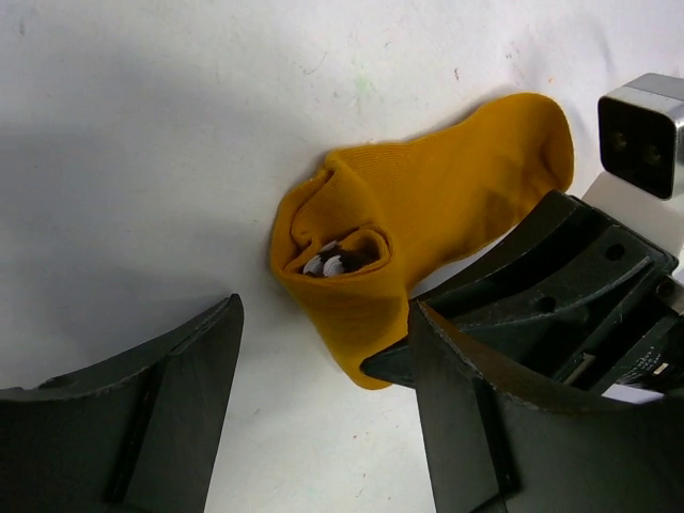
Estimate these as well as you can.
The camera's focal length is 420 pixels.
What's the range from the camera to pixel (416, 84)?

18.1 cm

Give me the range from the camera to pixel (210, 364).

11.5 cm

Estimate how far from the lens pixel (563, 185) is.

25.9 cm

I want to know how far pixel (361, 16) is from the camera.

15.0 cm

